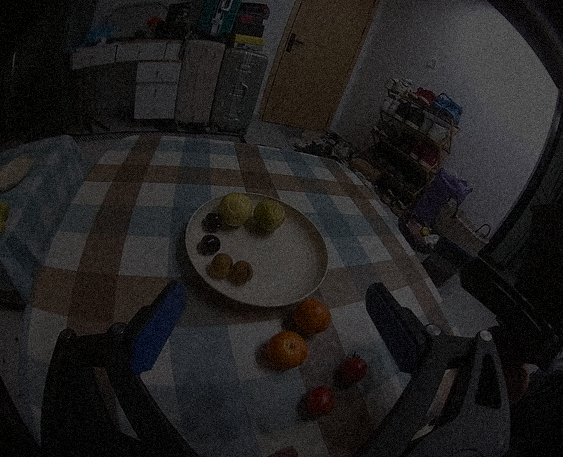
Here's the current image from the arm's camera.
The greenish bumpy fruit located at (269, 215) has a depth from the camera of 30.8 cm.
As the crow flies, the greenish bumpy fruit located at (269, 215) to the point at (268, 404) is 24.3 cm.
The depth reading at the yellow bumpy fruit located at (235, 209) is 29.5 cm.
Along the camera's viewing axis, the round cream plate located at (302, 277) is 29.2 cm out.
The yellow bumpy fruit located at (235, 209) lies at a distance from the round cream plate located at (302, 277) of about 13.2 cm.
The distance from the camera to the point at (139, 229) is 26.8 cm.
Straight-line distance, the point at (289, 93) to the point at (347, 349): 253.3 cm.
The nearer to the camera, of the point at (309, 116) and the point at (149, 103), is the point at (149, 103).
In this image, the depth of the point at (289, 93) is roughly 217.9 cm.
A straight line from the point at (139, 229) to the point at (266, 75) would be 228.7 cm long.
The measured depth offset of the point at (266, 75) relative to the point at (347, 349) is 171.5 cm.
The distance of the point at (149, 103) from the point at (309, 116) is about 188.1 cm.
